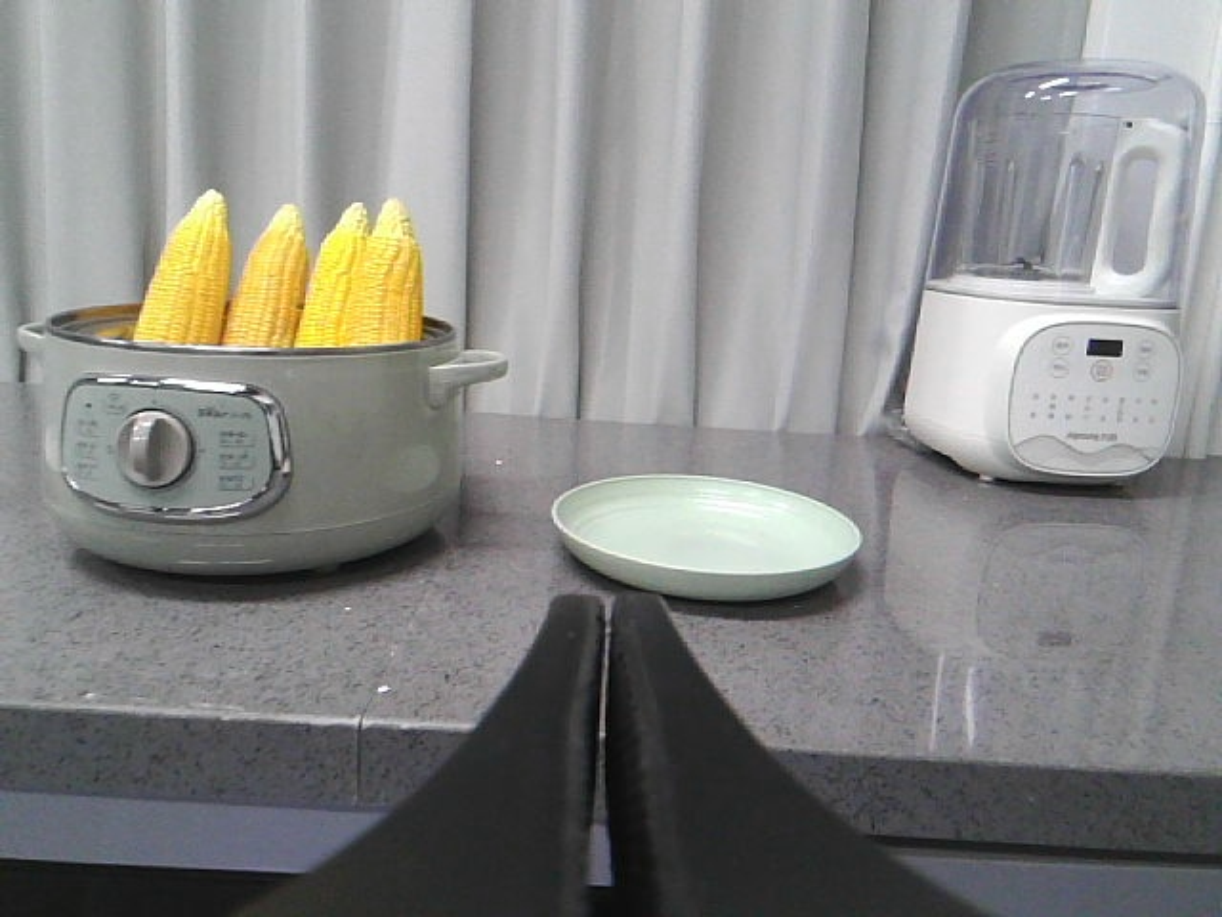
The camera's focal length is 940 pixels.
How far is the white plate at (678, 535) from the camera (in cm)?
58.9
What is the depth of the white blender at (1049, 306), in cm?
81.2
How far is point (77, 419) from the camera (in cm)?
49.3
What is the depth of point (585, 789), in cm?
7.5
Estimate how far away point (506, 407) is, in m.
1.03
